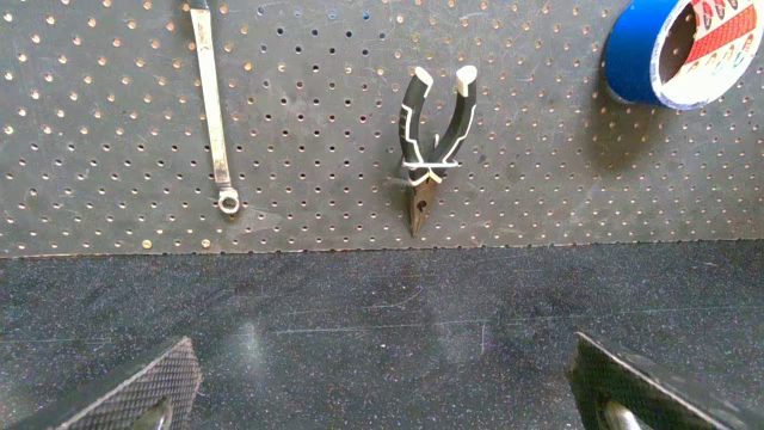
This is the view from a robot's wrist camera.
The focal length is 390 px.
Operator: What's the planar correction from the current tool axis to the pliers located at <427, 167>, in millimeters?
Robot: The gripper should go 29 mm right and 32 mm down.
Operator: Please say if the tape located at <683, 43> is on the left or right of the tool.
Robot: Looks like right.
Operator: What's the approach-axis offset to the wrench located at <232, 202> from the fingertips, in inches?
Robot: Something like 9.2 in.
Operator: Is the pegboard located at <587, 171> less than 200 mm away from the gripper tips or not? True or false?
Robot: false
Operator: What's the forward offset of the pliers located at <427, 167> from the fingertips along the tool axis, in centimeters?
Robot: 23.2 cm ahead.
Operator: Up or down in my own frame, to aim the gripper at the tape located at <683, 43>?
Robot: In the gripper's frame, the vertical direction toward the tape located at <683, 43> is up.
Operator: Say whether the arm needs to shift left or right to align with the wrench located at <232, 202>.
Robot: Left, I think.
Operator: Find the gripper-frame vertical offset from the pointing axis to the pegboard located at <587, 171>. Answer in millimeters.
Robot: The gripper should go 55 mm down.
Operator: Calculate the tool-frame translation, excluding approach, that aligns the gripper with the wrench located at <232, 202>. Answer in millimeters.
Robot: Aligning the claw with the wrench located at <232, 202> in the gripper frame takes 142 mm left and 69 mm down.
